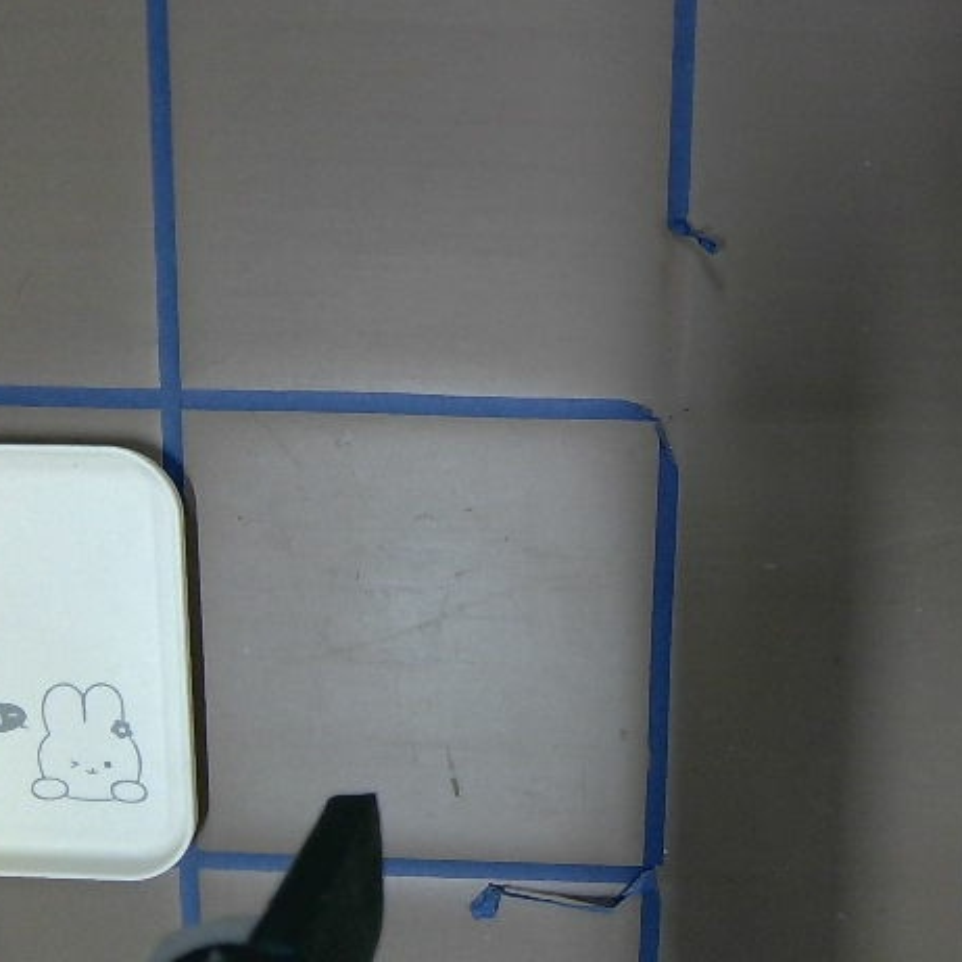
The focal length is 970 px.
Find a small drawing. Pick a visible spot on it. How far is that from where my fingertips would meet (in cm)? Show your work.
Where the fingertips would meet: at (685, 812), depth ≈ 16.0 cm
Small drawing: at (88, 752), depth ≈ 49.1 cm
Ahead = object depth − fingertip depth = 49.1 − 16.0 = 33.1 cm
Right of the fingertips ≈ -27.8 cm
Down from the fingertips ≈ 8.9 cm
Total distance = √(ahead² + right² + down²) = √(33.1² + (-27.8)² + 8.9²) = 44.1 cm
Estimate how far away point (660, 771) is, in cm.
49.0
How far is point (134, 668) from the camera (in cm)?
48.4
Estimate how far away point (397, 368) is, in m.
0.462
